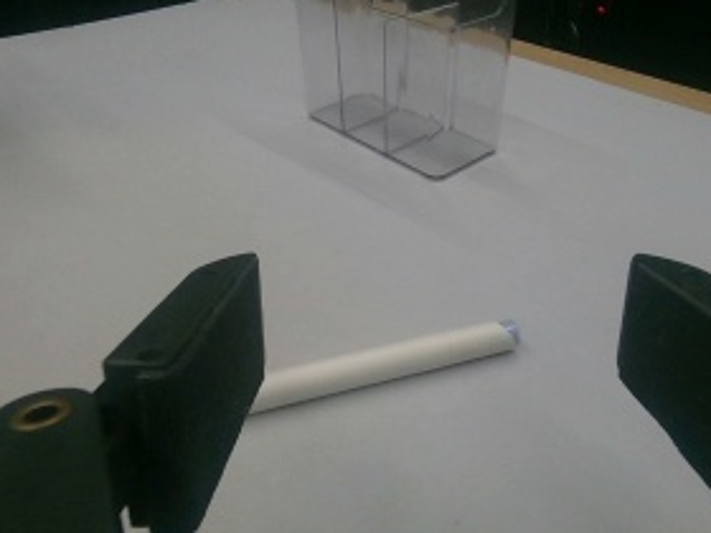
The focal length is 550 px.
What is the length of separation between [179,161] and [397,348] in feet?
0.689

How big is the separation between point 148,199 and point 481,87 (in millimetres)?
193

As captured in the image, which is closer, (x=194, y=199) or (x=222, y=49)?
(x=194, y=199)

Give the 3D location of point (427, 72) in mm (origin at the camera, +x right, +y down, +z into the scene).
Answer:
(38, -101, 282)

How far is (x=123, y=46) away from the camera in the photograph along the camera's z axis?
0.521 m

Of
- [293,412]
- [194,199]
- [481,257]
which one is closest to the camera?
[293,412]

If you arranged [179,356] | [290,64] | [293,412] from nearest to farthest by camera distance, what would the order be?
[179,356]
[293,412]
[290,64]

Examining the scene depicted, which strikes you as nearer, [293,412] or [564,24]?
[293,412]

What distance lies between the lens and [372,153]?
34.6cm

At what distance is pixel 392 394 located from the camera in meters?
0.199

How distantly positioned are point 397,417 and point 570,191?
18.2 cm

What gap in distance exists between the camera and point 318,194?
30.9 centimetres

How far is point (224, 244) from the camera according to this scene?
0.898 feet

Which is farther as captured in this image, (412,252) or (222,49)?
(222,49)

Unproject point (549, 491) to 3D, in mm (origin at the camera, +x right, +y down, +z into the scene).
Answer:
(60, 69, 168)

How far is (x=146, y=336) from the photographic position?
0.237ft

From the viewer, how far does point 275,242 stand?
27.4cm

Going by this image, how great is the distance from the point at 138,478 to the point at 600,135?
362 millimetres

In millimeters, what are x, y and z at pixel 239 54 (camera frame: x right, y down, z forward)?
(-104, -193, 502)

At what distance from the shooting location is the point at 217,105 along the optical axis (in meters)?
0.410

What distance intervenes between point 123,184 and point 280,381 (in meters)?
0.188

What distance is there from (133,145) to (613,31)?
2.145 metres

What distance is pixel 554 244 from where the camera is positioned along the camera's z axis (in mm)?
267
